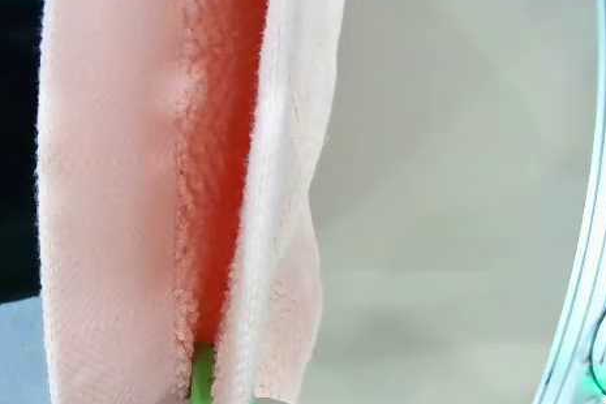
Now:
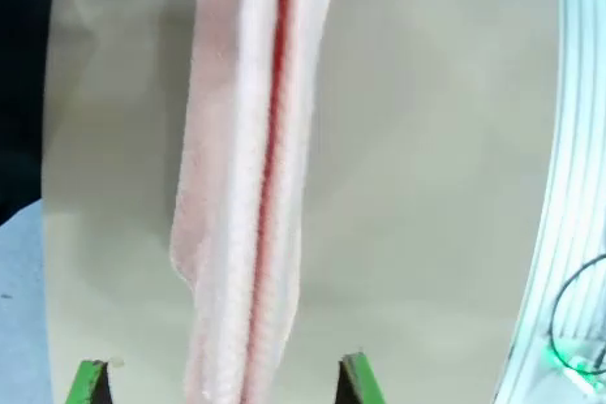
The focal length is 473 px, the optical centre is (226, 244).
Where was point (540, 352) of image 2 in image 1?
[578, 379]
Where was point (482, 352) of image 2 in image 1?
[514, 378]
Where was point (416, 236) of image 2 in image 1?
[445, 255]
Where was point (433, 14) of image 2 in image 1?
[462, 21]
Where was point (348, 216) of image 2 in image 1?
[374, 233]
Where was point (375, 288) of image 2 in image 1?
[402, 309]
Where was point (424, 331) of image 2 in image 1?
[452, 355]
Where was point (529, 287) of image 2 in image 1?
[570, 310]
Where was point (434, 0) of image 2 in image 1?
[463, 6]
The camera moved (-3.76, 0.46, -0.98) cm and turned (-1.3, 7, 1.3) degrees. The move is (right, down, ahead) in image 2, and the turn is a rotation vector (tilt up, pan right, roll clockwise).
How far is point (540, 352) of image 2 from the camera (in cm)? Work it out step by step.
Match in image 1: (578, 379)
Lens distortion: too large to triangulate
Depth ~ 64.1 cm
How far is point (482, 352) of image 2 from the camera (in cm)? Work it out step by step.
Match in image 1: (514, 378)
Lens distortion: too large to triangulate
Depth ~ 51.5 cm
